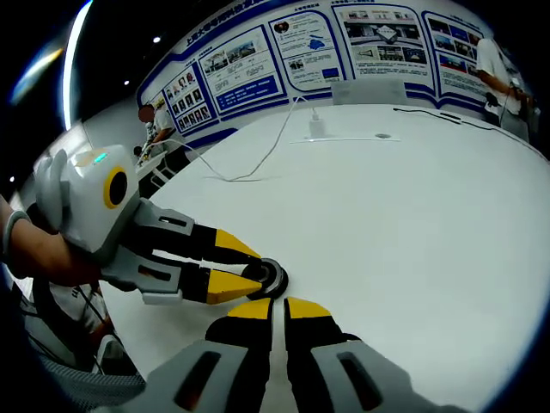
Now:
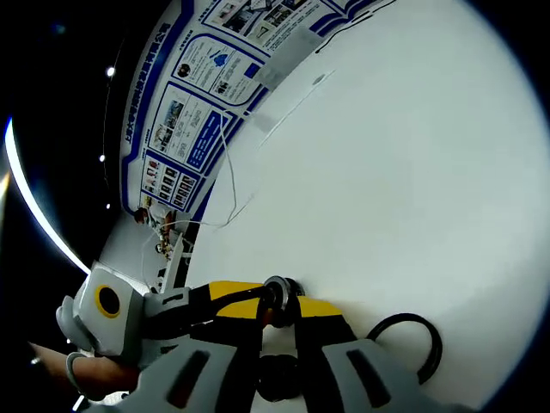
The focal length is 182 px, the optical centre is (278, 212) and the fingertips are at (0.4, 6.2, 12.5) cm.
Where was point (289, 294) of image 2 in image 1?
[280, 282]
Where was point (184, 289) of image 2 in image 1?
[187, 219]
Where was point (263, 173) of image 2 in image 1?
[294, 169]
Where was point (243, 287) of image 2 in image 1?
[244, 250]
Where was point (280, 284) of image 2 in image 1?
[276, 269]
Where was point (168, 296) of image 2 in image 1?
[167, 215]
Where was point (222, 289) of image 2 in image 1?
[227, 241]
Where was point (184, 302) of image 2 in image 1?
[185, 232]
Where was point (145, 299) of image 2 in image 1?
[141, 204]
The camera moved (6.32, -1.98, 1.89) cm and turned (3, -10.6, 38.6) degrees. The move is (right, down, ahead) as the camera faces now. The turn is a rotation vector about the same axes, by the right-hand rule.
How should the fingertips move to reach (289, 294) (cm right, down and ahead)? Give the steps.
In image 1: (280, 282)
Lens distortion: small
With the camera's turn undone = (280, 282) rotated by (-3, 10.6, -38.6) degrees = (362, 267)
Parallax in x = 362 − 289 = 73 px
Pixels from centre = 362 − 278 = 84 px
Depth = (focal length × move right − pixels from centre × move ahead) ÷ parallax = (182 × 6.32 − 84 × 1.89) ÷ 73 = (1150.24 − 158.76) ÷ 73 = 991.48 ÷ 73 = 13.6 cm
Right of the camera ≈ 0.9 cm
Down from the camera ≈ 6.6 cm
Offset = (right, down, depth) − fingertips = (0.9, 6.6, 13.6) − (0.4, 6.2, 12.5) = (0.5, 0.4, 1.1) cm
Is that point where the fingertips would close? maybe
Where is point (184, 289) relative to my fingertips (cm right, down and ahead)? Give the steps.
In image 1: (187, 219)
Lens distortion: too large to triangulate
Depth by eye ≈ 14.6 cm
Right of the camera ≈ -9.0 cm
Down from the camera ≈ 7.4 cm
Offset = (right, down, depth) − fingertips = (-9.0, 7.4, 14.6) − (0.4, 6.2, 12.5) = (-9.4, 1.2, 2.1) cm
Is that point where the fingertips would close? no
